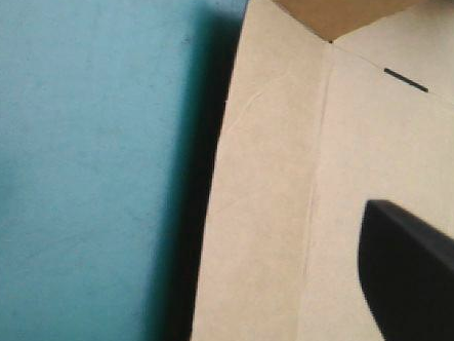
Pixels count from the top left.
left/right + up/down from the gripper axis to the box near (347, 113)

right: 125 mm; down: 56 mm

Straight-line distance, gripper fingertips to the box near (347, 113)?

266 mm

